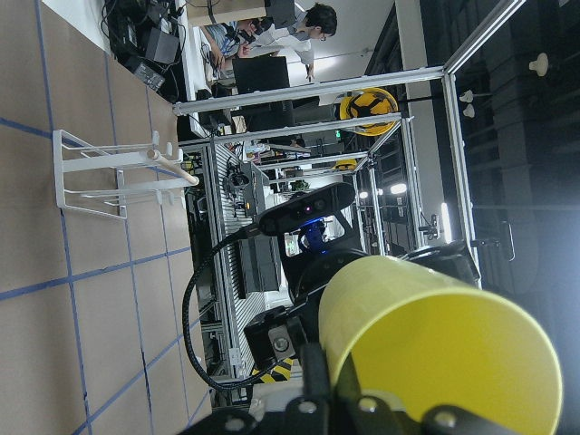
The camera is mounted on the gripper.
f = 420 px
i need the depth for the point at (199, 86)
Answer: 2153mm
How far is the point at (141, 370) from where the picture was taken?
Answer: 921mm
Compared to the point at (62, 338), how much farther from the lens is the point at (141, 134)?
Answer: 433mm
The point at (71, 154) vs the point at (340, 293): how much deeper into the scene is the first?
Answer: 570mm
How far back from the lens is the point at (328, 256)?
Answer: 316mm
